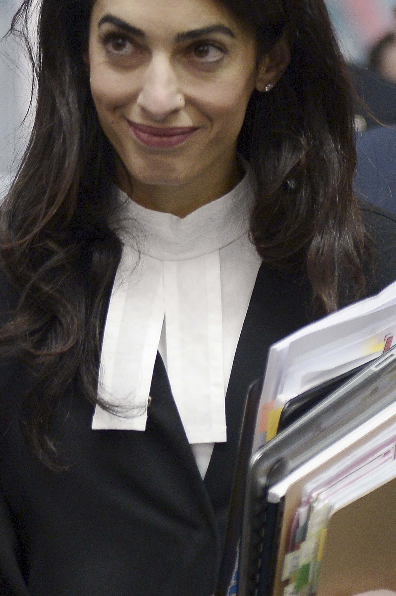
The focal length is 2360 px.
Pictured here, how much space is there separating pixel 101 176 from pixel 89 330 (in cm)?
27

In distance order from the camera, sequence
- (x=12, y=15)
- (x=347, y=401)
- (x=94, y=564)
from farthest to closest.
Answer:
(x=12, y=15), (x=94, y=564), (x=347, y=401)

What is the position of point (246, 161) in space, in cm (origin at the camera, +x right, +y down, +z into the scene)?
(6, -18, 313)

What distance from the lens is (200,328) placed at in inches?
114

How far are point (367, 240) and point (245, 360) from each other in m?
0.28

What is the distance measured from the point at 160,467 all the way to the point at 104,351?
17cm

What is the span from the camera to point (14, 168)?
126 inches

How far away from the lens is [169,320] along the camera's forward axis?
2894 mm

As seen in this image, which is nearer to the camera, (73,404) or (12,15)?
(73,404)

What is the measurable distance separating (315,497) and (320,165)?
954 mm

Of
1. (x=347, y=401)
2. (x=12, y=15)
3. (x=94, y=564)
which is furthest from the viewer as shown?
(x=12, y=15)

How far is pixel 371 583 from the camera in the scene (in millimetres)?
2435

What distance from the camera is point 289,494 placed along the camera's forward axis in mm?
2160

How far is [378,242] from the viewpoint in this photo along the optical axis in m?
3.09

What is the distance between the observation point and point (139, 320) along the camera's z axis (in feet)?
9.48

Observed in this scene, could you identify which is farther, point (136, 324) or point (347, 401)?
point (136, 324)

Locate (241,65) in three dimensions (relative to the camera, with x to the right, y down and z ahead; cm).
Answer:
(5, -27, 276)

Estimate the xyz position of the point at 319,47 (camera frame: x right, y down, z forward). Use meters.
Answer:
(0.15, -0.32, 2.99)

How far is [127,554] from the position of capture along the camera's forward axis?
276cm

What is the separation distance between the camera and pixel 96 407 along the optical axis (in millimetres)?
2781

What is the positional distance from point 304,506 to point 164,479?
0.57 metres

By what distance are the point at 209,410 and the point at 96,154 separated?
418mm
